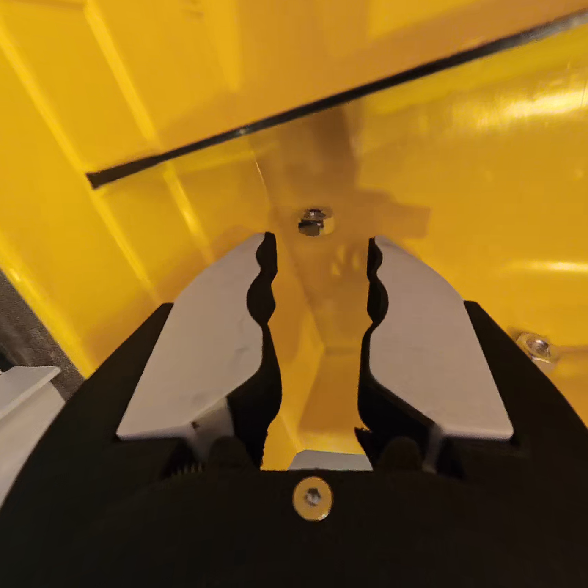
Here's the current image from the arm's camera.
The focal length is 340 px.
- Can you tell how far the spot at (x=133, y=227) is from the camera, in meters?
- Roughly 0.104 meters.
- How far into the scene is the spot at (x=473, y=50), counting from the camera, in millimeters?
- Close to 49 millimeters.
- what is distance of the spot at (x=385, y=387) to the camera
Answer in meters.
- I'd estimate 0.071 meters.
